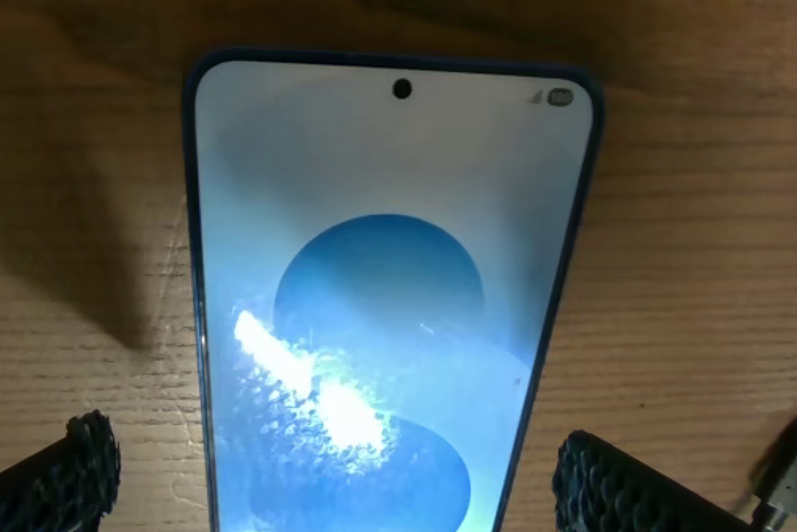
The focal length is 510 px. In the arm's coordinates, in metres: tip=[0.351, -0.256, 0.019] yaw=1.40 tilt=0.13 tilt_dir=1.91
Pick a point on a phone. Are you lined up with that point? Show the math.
Phone: at (378, 314)
Spot straight below the gripper: (321, 398)
Offset right in the image ≈ 0.012 m
Offset up in the image ≈ 0.020 m
Image right, in the arm's axes = (cos(yaw), sin(yaw)) = (cos(1.40), sin(1.40)) = (0.170, 0.985)
Image up, in the arm's axes = (-sin(yaw), cos(yaw)) = (-0.985, 0.170)
Move = offset right × image right + offset up × image up = 0.012 × (0.170, 0.985) + 0.020 × (-0.985, 0.170) = (-0.018, 0.015) m
Goal = tip + move = (0.351, -0.256) + (-0.018, 0.015) = (0.333, -0.241) m
Distance to move = √((-0.018)² + 0.015²) = 0.023 m
Lined up (within 0.02 m)? 0.023 ≥ 0.02, so no
